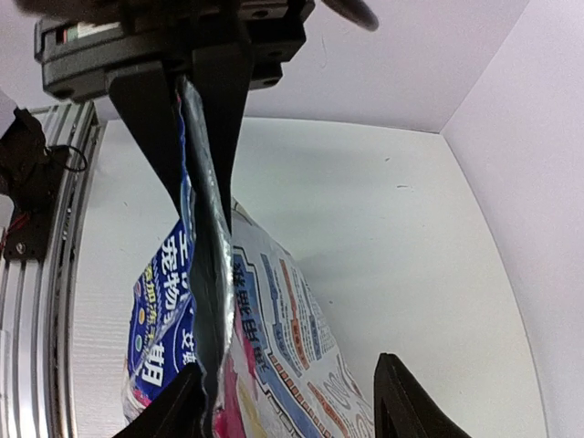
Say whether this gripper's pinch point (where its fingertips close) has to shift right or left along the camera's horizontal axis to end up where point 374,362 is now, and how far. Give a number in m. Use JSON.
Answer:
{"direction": "right", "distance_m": 0.116}

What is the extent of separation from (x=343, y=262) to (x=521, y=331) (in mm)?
373

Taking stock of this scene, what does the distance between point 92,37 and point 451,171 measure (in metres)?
0.665

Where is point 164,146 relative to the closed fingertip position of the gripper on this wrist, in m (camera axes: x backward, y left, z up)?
(-0.006, 0.040, 0.077)

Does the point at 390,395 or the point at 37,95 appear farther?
the point at 37,95

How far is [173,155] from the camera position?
102 mm

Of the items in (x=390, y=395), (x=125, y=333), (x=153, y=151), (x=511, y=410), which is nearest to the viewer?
(x=390, y=395)

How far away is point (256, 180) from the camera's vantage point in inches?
18.80

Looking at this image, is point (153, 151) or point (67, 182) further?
point (67, 182)

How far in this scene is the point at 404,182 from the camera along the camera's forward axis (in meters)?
0.545

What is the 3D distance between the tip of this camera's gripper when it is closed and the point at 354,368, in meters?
0.309

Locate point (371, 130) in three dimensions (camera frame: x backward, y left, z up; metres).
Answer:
(-0.602, -0.174, 0.181)

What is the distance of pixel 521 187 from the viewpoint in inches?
18.59

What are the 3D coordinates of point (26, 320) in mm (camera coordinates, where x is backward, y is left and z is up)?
(-285, 323, -126)

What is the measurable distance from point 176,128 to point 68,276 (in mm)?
361

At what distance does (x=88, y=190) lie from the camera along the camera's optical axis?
40.7 centimetres

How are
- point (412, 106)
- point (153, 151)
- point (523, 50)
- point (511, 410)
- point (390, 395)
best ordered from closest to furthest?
point (390, 395) < point (153, 151) < point (511, 410) < point (523, 50) < point (412, 106)

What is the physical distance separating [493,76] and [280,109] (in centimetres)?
44.8

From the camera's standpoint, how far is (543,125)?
1.343 feet

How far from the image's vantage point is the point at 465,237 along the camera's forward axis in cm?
50.9

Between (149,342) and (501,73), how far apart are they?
70.4 cm

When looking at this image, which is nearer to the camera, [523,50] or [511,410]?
[511,410]

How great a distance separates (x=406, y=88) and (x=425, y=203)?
0.758 ft

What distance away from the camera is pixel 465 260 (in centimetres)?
48.4

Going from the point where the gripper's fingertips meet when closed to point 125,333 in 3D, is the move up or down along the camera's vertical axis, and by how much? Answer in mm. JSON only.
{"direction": "down", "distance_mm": 83}

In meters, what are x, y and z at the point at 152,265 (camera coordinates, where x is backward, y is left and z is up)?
(-0.186, 0.084, -0.029)

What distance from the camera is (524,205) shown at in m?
0.466
